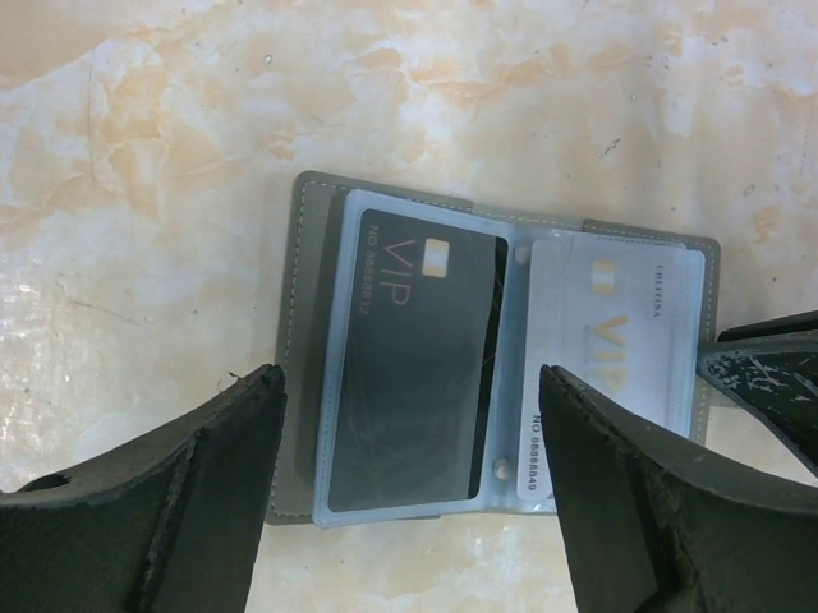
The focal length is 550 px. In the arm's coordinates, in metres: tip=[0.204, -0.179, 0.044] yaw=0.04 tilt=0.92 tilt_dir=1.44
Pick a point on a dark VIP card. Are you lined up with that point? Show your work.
Dark VIP card: pixel (428, 280)
Spot straight below the gripper: (399, 374)
Offset right in the image: about 0.009 m
Offset up in the image: about 0.028 m
Image right, in the arm's axes = (cos(yaw), sin(yaw)) = (cos(0.04), sin(0.04)) = (0.999, 0.040)
Image up, in the arm's axes = (-sin(yaw), cos(yaw)) = (-0.040, 0.999)
Move = offset right * image right + offset up * image up = 0.009 * (0.999, 0.040) + 0.028 * (-0.040, 0.999) = (0.008, 0.028) m
Goal = tip + move = (0.204, -0.179) + (0.008, 0.028) = (0.212, -0.151) m
Distance to move = sqrt(0.008^2 + 0.028^2) = 0.029 m
Lined up (within 0.02 m)? 0.029 >= 0.02, so no
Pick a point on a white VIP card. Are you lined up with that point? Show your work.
White VIP card: pixel (612, 300)
Spot straight below the gripper: (399, 374)
Offset right in the image: about 0.074 m
Offset up in the image: about 0.022 m
Image right, in the arm's axes = (cos(yaw), sin(yaw)) = (cos(0.04), sin(0.04)) = (0.999, 0.040)
Image up, in the arm's axes = (-sin(yaw), cos(yaw)) = (-0.040, 0.999)
Move = offset right * image right + offset up * image up = 0.074 * (0.999, 0.040) + 0.022 * (-0.040, 0.999) = (0.073, 0.025) m
Goal = tip + move = (0.204, -0.179) + (0.073, 0.025) = (0.277, -0.154) m
Distance to move = sqrt(0.073^2 + 0.025^2) = 0.077 m
Lined up (within 0.02 m)? 0.077 >= 0.02, so no
